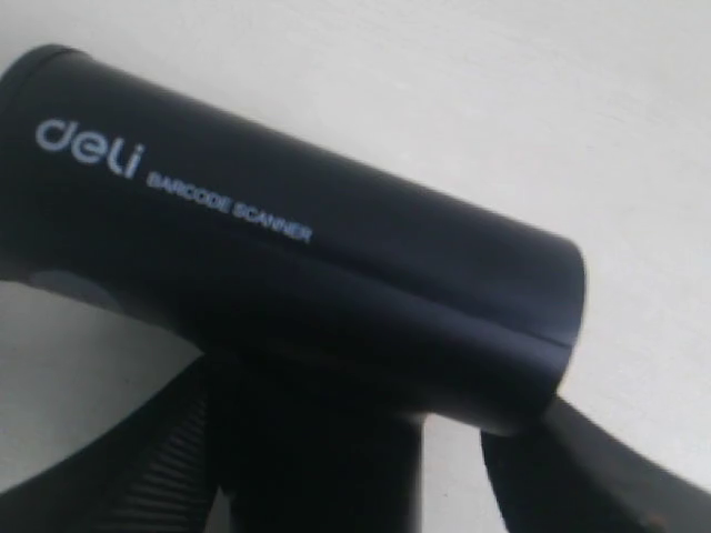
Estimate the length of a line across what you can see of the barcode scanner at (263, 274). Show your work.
Actual span ≈ 3.7 cm
Opposite edges: (232, 356), (313, 147)
Apparent span = sqrt((313 - 232)^2 + (356 - 147)^2) = 224 px
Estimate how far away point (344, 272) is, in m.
0.081
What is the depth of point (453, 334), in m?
0.082
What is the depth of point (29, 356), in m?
0.140
